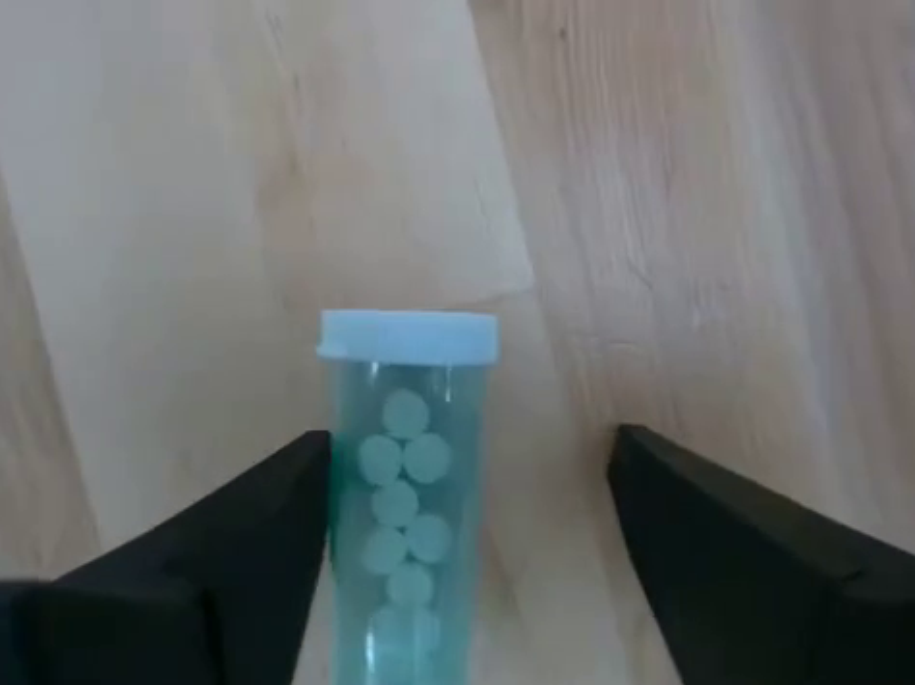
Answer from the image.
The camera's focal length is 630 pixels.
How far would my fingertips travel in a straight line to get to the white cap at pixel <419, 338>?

roughly 3.2 centimetres

